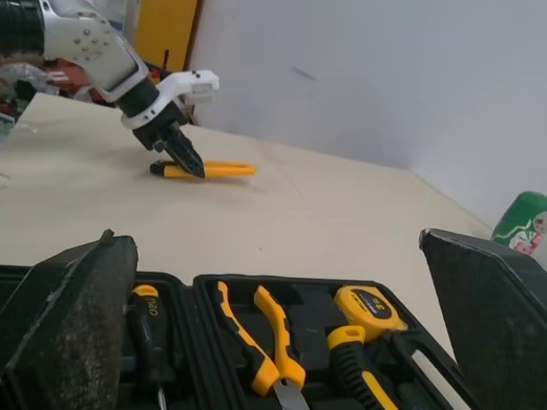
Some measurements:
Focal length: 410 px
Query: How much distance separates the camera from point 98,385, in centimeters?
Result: It's about 6.8 cm away.
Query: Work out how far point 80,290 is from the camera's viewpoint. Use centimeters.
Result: Roughly 6.4 cm from the viewpoint.
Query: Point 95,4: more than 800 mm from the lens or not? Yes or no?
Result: No
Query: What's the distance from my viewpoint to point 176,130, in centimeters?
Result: Its depth is about 48.4 cm.
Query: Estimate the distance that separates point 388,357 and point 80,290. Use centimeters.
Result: Best guess: 27.6 cm.
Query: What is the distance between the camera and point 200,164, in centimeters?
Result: 50.2 cm or so.
